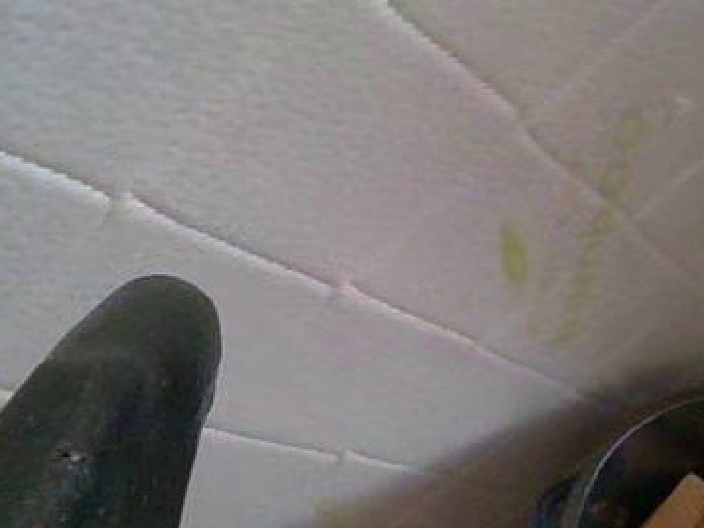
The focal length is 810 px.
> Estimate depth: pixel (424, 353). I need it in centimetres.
Roughly 41.8 centimetres from the viewpoint.
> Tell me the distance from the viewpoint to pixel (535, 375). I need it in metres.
I'd estimate 0.474 metres.
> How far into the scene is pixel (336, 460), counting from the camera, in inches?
The depth is 18.5 inches.
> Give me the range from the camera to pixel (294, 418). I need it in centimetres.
About 42.4 centimetres from the camera.
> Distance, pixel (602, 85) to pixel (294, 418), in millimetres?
Just about 230 millimetres.
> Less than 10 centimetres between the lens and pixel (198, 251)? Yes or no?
no
